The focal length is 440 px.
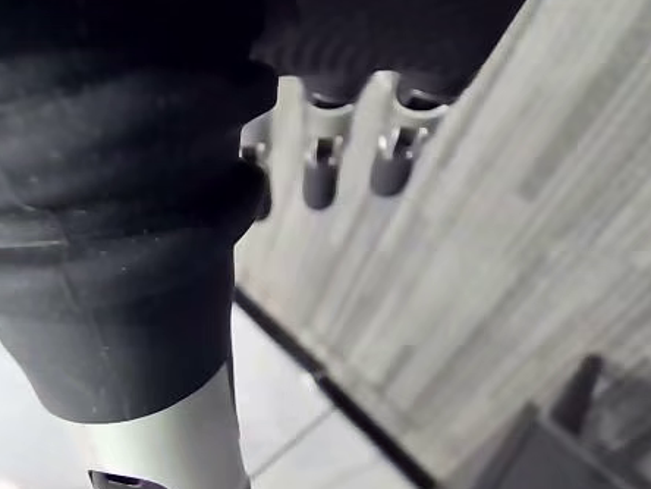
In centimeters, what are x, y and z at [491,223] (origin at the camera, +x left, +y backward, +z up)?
(-23.6, -66.1, 2.9)

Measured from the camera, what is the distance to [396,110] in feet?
0.528

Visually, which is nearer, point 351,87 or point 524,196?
point 351,87

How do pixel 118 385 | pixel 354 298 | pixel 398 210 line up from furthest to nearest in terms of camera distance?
pixel 354 298 → pixel 398 210 → pixel 118 385

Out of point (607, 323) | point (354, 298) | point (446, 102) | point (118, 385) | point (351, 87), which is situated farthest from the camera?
point (354, 298)

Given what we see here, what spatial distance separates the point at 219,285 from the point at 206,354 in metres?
0.011

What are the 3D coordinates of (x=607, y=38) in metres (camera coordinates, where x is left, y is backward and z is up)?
(-0.305, -0.512, 0.223)

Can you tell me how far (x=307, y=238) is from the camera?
903mm

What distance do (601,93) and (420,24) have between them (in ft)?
1.810

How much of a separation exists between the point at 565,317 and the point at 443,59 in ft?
2.115

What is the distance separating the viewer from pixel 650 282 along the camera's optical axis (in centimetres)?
56.9

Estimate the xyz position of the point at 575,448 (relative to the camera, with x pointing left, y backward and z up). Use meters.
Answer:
(-0.242, -0.456, -0.199)

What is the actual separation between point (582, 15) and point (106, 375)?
616mm

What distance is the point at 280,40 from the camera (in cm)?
7.4

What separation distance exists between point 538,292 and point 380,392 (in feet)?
1.337

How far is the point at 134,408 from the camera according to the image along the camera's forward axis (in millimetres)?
63

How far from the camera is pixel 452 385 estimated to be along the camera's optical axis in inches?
31.72

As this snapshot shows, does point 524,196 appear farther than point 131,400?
Yes

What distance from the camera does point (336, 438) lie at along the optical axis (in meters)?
0.862

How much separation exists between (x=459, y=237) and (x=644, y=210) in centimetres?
22.3

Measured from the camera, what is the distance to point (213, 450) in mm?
76

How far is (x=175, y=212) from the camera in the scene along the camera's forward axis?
5.5 cm

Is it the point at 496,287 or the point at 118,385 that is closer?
the point at 118,385
